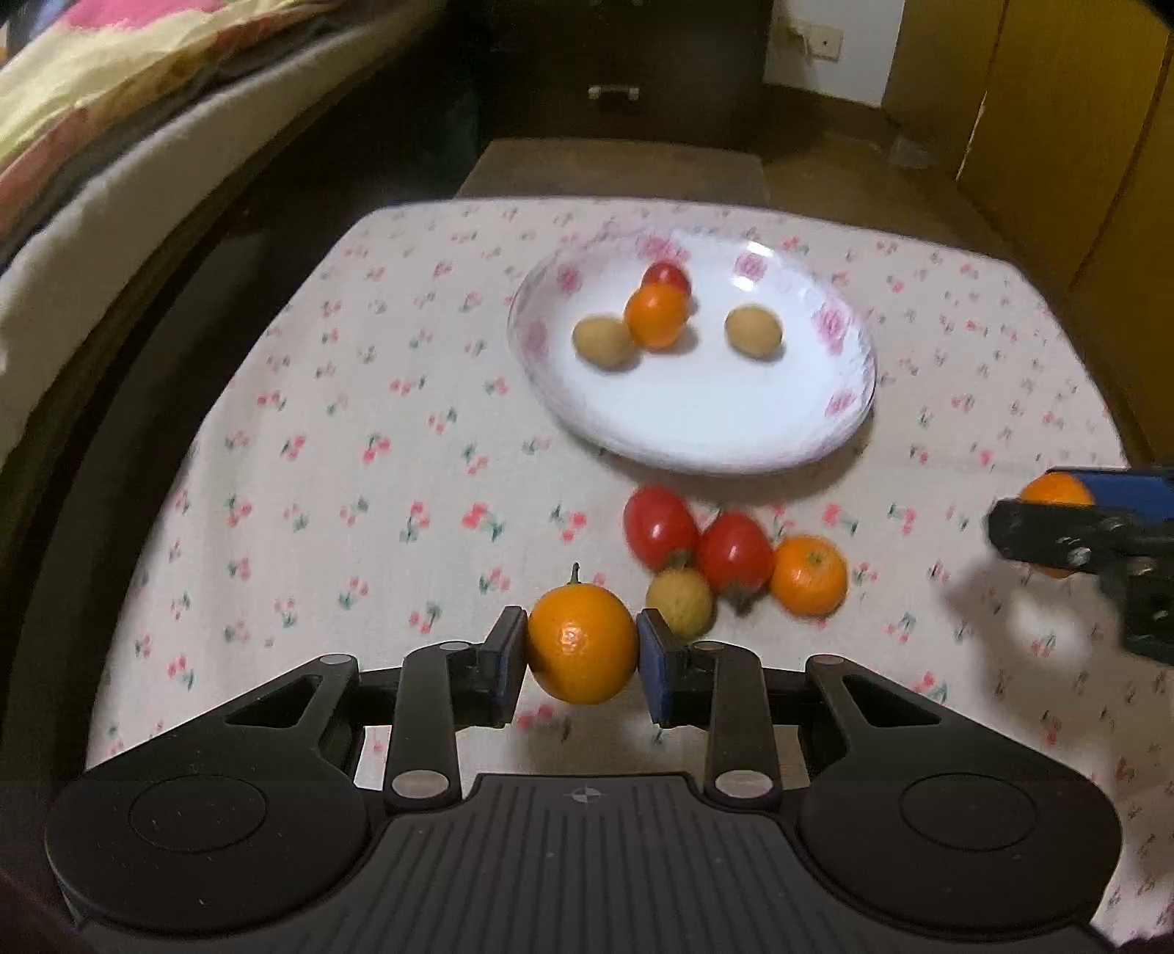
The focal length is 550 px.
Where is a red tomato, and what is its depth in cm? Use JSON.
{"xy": [658, 521], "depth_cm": 20.7}
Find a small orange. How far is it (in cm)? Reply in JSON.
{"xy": [580, 637], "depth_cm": 13.7}
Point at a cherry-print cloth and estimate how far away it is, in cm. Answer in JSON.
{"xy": [376, 485], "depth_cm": 24.0}
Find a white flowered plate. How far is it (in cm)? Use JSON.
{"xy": [698, 409], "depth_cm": 25.9}
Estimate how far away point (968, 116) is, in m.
0.706
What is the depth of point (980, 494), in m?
0.237
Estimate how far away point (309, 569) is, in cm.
21.6
